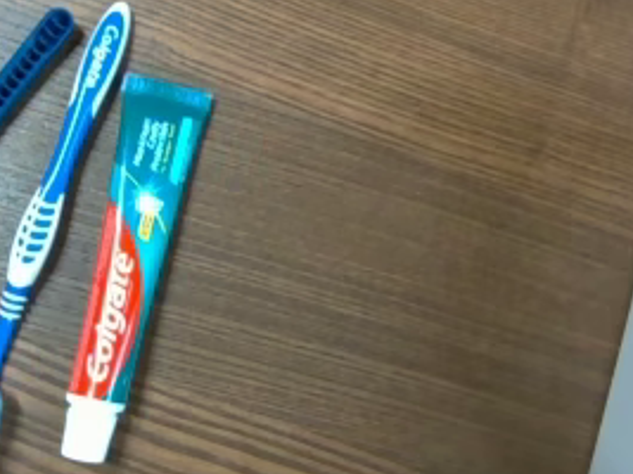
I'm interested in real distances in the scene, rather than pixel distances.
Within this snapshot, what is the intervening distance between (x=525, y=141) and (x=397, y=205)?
2.40 inches

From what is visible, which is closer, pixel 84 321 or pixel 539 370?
pixel 84 321

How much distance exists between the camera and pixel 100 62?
0.941 ft

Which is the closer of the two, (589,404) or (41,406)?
(41,406)

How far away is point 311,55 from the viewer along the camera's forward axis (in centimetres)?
31.1

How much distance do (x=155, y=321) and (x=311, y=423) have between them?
72 millimetres

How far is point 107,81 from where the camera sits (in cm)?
28.9

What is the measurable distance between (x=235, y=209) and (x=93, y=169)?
5.7 centimetres

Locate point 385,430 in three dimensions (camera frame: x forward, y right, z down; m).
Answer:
(0.302, 0.026, 0.075)

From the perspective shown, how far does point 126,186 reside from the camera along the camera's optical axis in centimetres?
28.1

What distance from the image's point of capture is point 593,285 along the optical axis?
322mm

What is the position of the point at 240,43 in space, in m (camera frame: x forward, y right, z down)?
(0.307, -0.031, -0.077)

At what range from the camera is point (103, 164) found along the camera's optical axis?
0.293 meters

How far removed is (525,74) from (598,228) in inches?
2.78

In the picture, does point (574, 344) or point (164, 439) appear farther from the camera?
point (574, 344)

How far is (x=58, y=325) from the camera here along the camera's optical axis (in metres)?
0.285

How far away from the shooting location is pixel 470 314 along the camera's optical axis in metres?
0.312

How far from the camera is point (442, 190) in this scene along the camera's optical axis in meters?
0.315

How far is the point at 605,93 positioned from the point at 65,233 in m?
0.229

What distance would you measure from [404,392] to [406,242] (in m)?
0.059

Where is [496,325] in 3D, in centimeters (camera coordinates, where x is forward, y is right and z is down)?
(31.4, 7.2, 3.6)
